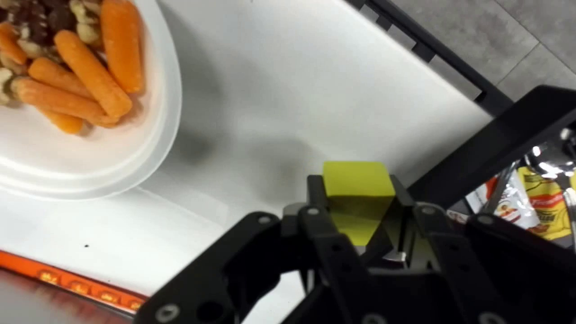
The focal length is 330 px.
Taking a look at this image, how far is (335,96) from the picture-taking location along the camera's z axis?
20.6 centimetres

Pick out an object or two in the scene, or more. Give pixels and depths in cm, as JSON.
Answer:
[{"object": "spoon", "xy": [551, 164], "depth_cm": 21.9}]

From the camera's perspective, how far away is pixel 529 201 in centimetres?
23.3

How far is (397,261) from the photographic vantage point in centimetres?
22.7

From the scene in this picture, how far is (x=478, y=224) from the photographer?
118 mm

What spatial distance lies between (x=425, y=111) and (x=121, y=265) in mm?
280

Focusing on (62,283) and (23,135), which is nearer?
(23,135)

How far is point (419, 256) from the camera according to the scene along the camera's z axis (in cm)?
11.1

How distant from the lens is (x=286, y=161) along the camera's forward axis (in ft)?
0.76

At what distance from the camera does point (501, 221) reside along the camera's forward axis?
0.12m

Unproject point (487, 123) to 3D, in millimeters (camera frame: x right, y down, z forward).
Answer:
(126, -26, 211)

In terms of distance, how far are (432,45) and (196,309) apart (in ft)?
0.98

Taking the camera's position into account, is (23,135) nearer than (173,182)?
Yes

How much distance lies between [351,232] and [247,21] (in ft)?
0.42

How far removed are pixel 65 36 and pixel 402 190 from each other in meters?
0.18

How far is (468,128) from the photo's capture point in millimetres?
214

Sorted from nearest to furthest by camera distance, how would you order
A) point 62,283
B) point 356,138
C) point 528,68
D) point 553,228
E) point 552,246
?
point 552,246
point 356,138
point 553,228
point 62,283
point 528,68

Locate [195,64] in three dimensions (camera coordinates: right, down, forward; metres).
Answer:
(-0.056, -0.059, 0.196)
